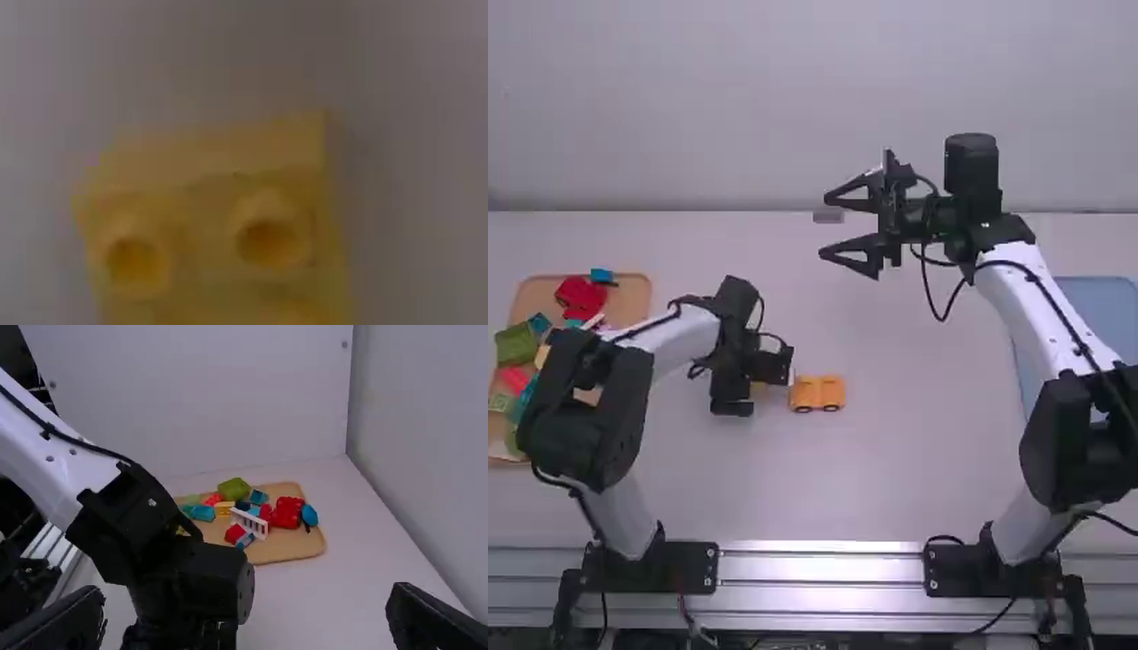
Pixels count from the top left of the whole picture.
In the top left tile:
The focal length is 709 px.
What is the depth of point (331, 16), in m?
0.098
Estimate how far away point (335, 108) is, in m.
0.102
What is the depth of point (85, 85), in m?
0.101
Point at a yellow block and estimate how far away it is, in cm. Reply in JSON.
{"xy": [230, 284], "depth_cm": 8.8}
